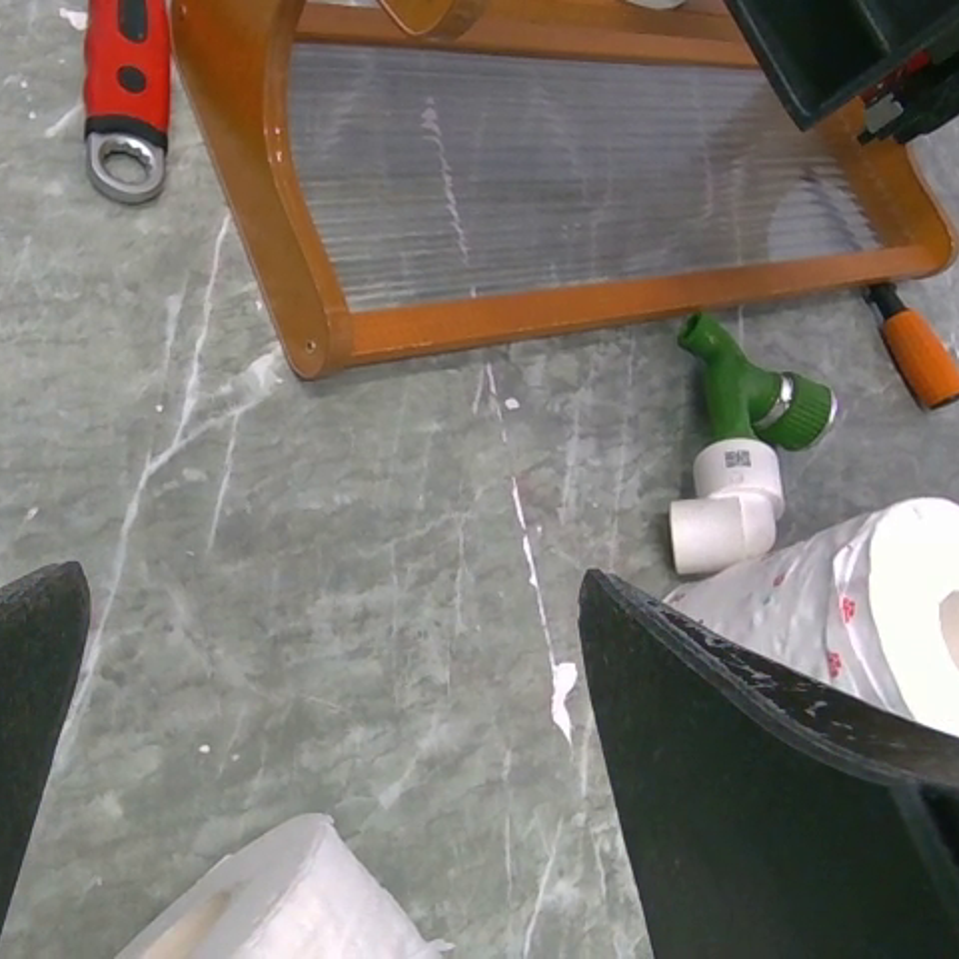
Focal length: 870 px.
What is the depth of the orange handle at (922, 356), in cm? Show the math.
Physical size ≈ 6.6 cm
Edge pixels: (897, 312), (950, 404)
Size in pixels = √((950 − 897)² + (404 − 312)²) = 106 px
Depth = focal length × physical size / size in pixels = 870 × 6.6 / 106 = 54.2 cm
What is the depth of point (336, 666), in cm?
32.0
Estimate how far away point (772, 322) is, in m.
0.514
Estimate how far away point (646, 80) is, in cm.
54.9
